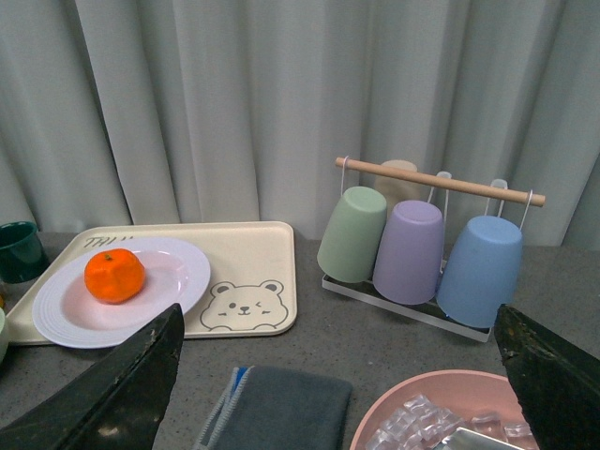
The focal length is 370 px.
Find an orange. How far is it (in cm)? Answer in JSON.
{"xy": [113, 274], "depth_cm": 48.3}
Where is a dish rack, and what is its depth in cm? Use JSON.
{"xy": [427, 313], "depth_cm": 47.8}
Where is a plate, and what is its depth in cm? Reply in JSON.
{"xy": [69, 318], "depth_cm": 46.2}
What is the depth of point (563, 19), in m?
0.515
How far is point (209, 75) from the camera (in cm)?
52.2
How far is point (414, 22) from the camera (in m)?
0.501
